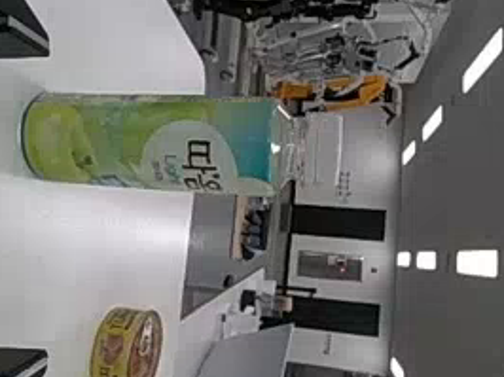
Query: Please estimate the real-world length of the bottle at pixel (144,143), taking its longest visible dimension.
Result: 6.2 inches
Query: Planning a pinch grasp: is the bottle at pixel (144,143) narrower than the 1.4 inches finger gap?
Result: No
